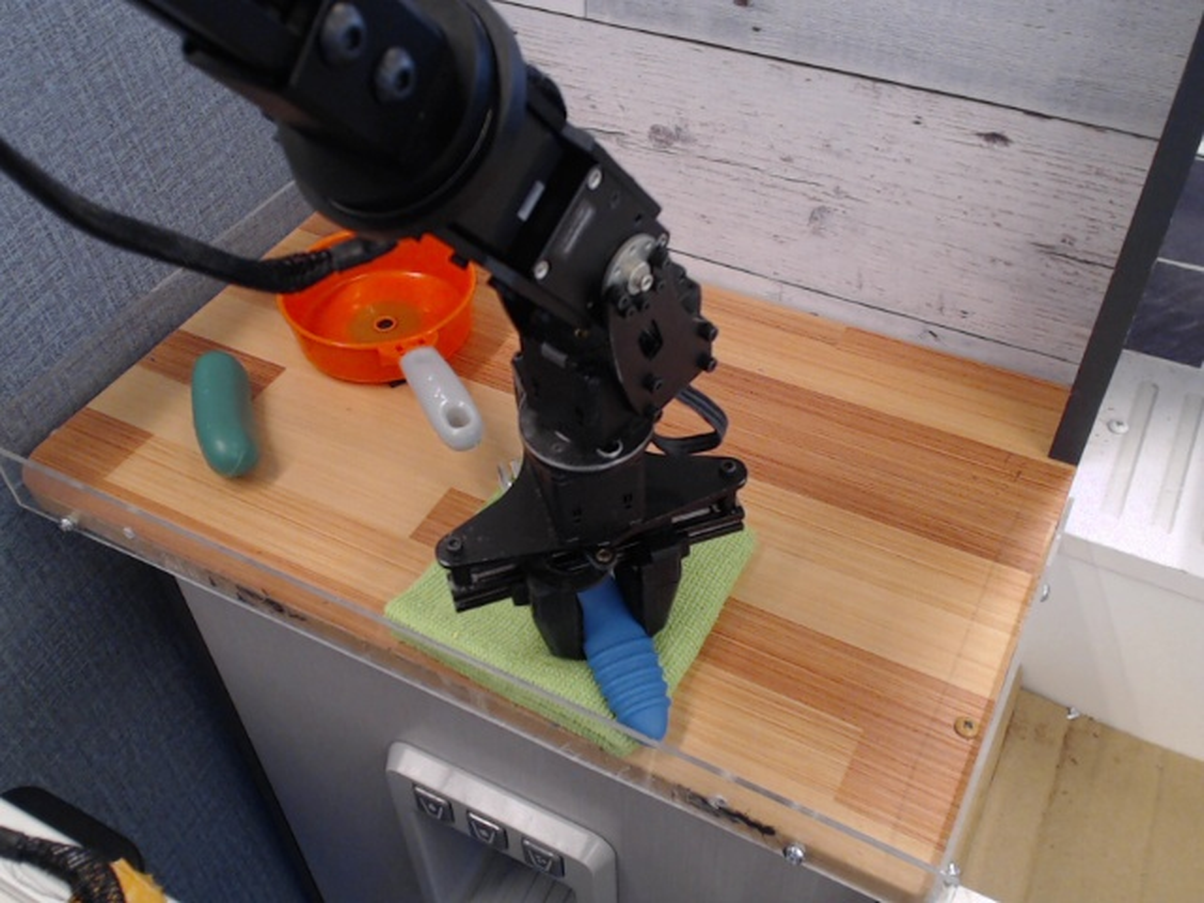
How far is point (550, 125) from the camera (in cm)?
22.8
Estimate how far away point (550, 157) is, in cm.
23.1
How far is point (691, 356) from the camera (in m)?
0.31
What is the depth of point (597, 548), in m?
0.36
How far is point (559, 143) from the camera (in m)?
0.23
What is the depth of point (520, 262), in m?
0.24
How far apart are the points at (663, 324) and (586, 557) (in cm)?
10.9
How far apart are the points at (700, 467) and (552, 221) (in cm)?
15.2
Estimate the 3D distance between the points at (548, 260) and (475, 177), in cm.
4.4
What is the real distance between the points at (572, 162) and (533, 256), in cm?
2.1
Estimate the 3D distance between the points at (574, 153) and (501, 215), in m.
0.02
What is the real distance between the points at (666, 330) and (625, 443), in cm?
4.1
